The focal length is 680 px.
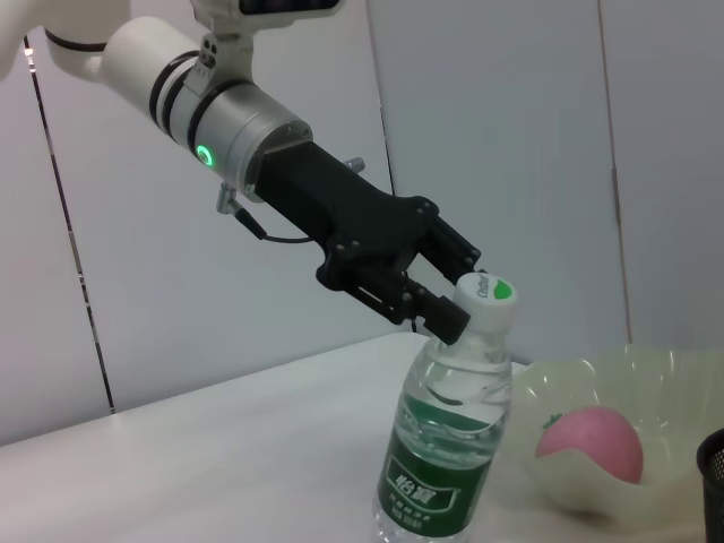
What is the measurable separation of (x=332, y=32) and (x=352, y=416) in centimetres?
48.7

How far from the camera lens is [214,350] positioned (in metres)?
0.847

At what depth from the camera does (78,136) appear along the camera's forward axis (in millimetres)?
756

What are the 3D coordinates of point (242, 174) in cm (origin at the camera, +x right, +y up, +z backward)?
(-7.2, 5.5, -38.6)

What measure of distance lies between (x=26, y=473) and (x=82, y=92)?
0.398 metres

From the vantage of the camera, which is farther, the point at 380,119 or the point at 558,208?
the point at 380,119

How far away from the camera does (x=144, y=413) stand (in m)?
0.775

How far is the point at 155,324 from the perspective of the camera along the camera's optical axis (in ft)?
2.669

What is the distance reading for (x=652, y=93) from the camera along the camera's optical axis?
52.5 centimetres

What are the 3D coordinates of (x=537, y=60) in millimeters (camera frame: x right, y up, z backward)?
(153, 194, -629)

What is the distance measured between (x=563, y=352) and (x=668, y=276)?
0.160 m

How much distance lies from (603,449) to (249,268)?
1.751ft

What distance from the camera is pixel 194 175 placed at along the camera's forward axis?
81.3 cm

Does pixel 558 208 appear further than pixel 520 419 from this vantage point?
Yes

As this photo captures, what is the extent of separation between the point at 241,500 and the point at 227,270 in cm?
36.5

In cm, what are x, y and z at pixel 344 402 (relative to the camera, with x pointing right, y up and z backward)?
(-2.6, -13.5, -71.4)

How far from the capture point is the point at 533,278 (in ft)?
2.297

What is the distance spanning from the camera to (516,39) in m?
0.649

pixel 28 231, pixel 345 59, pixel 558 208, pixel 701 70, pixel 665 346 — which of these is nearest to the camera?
pixel 701 70

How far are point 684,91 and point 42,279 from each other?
64.9 cm

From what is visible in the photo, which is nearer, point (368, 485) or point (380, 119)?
point (368, 485)

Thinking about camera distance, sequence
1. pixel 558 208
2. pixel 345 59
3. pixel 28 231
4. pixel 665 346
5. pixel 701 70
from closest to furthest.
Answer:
pixel 701 70, pixel 665 346, pixel 558 208, pixel 28 231, pixel 345 59

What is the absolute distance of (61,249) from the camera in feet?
2.486
